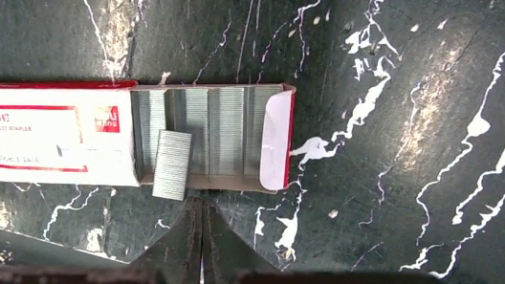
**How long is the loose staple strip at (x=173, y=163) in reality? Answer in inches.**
1.0

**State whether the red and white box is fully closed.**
No, it's open

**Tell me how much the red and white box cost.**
Can't tell from the photo

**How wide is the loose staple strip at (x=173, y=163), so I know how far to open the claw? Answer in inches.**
0.5

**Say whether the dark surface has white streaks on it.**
Yes, it does

